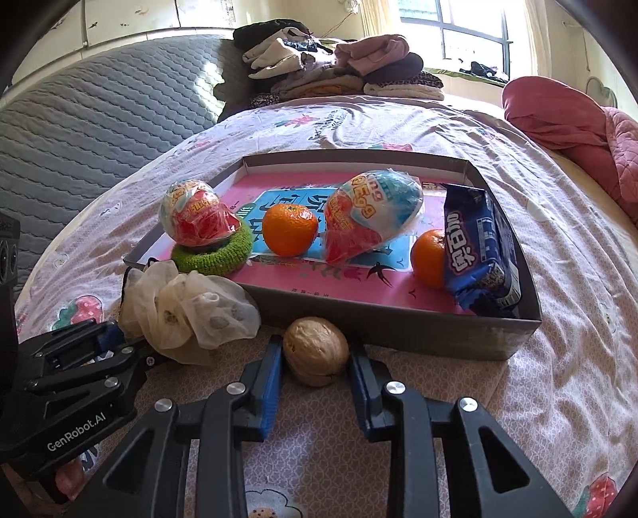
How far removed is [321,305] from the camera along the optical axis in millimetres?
111

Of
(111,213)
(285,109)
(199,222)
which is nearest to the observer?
(199,222)

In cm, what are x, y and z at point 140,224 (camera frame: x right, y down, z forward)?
(-24.3, -7.5, 27.0)

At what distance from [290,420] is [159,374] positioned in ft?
0.292

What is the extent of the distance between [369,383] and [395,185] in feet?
0.361

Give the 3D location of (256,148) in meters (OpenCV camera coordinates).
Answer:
(-0.113, -0.245, 0.404)

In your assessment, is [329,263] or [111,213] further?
[111,213]

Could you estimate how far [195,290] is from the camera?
0.105 m

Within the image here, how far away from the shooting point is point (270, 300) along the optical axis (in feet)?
0.398

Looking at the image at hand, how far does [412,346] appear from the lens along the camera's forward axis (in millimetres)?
114

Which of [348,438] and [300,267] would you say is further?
[300,267]

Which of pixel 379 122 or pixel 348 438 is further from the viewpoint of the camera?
pixel 379 122

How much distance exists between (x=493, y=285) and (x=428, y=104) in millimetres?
749

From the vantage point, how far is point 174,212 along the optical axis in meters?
0.154

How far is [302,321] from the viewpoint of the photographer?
0.108 meters

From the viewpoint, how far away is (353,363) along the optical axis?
97 mm

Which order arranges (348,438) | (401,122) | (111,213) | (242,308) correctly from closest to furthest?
(348,438) < (242,308) < (111,213) < (401,122)

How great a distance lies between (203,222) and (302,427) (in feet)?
0.480

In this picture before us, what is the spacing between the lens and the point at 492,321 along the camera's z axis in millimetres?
86

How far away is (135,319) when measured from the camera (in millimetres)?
103

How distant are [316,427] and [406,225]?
0.120 meters

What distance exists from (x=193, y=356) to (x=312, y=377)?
6.3 centimetres

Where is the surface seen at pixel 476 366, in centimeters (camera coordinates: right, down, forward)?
(8.5, 4.7, 10.5)
